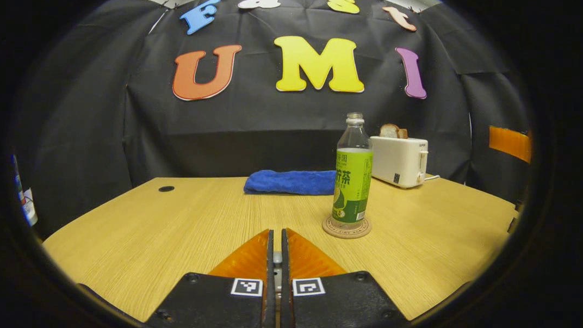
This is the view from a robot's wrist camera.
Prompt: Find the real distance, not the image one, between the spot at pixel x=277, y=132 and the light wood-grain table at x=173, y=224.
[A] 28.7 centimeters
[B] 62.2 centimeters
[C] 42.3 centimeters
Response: C

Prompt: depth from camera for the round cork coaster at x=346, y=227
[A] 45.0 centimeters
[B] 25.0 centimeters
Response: B

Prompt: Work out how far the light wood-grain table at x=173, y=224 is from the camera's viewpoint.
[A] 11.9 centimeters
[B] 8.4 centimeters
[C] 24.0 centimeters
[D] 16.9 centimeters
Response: C

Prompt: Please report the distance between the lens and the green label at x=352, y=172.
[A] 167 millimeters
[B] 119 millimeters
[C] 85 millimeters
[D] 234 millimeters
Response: D

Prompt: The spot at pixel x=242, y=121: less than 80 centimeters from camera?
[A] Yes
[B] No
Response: A

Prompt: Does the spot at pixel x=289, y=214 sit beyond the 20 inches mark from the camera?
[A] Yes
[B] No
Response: B

